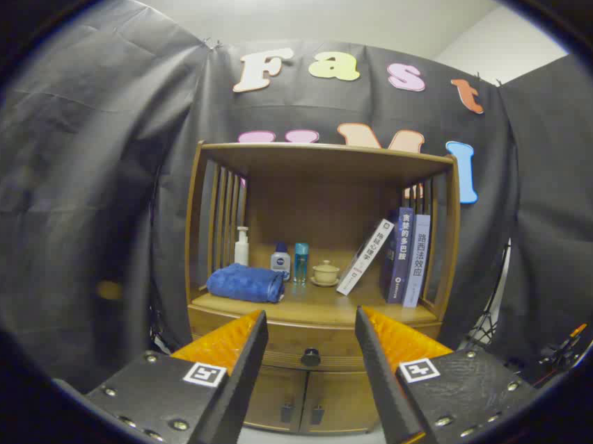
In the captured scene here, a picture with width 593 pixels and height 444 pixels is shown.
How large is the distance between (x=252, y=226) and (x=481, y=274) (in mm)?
1065

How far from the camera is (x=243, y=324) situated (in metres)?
0.12

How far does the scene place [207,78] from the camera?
31.42 inches

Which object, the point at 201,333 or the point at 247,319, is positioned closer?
the point at 247,319

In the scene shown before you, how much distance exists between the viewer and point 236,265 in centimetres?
60.8

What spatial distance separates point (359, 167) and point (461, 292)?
0.84 meters

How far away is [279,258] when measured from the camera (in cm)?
69.0

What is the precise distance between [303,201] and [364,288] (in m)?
0.38

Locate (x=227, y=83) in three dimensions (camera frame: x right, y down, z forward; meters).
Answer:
(-0.351, -0.778, 0.886)

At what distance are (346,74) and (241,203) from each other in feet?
2.77

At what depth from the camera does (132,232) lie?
26.75 inches

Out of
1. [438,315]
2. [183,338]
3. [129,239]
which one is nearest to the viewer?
[438,315]

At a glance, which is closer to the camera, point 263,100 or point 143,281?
point 143,281

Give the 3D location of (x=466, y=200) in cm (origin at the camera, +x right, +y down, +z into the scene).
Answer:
(72.0, -11.0, 77.0)

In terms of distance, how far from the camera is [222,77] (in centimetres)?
87.3

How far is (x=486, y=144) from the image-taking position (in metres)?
0.78

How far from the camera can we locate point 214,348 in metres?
0.09

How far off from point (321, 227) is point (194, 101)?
830 millimetres

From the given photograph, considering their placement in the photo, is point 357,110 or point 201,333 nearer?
point 201,333

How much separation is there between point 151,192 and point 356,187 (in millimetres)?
761

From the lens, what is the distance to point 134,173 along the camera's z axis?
0.62 metres

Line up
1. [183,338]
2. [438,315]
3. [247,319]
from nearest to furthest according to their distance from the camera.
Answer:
[247,319] → [438,315] → [183,338]

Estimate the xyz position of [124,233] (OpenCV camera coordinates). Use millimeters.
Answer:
(-614, 42, 638)
